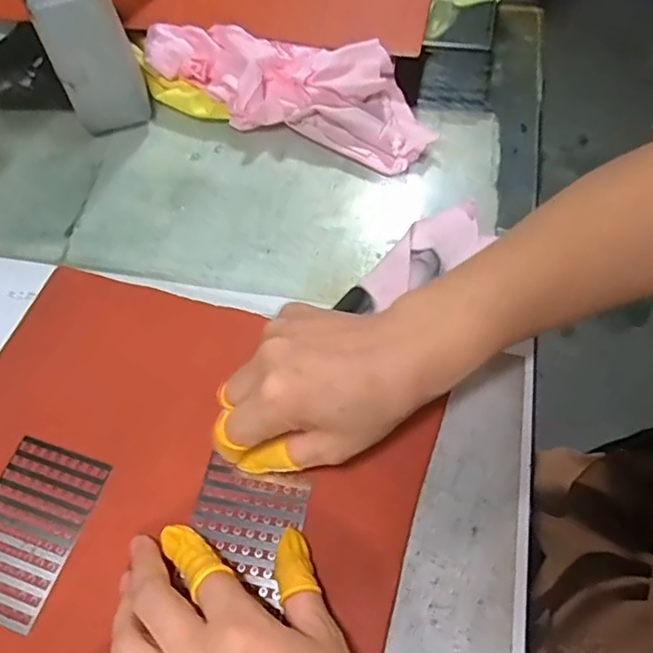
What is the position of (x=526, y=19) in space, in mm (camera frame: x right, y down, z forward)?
(172, -264, 502)

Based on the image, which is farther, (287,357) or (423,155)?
(423,155)

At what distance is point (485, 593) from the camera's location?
0.921 feet

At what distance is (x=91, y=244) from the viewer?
406 millimetres

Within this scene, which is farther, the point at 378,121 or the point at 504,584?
the point at 378,121

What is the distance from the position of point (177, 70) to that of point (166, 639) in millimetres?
395

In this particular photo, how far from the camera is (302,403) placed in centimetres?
25.3

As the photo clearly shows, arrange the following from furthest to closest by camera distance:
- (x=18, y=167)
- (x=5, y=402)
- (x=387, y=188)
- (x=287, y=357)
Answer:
(x=18, y=167), (x=387, y=188), (x=5, y=402), (x=287, y=357)

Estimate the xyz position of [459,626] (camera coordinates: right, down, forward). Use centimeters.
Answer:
(6.3, 14.1, 27.4)

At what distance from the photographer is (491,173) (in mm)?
420

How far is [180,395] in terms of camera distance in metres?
0.411

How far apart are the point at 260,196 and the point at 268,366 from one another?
20.1 cm

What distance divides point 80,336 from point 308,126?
224 millimetres

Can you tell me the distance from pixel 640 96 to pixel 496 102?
51.68 inches

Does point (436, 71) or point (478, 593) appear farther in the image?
point (436, 71)

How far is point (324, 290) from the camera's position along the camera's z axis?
0.379 metres

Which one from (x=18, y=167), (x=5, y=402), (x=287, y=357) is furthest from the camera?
(x=18, y=167)

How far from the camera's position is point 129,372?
0.406 meters

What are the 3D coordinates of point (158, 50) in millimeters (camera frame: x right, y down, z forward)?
(-130, -214, 452)

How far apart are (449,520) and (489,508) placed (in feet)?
0.073

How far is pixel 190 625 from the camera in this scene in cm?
23.9

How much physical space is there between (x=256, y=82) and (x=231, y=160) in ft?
0.198

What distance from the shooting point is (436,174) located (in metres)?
0.417
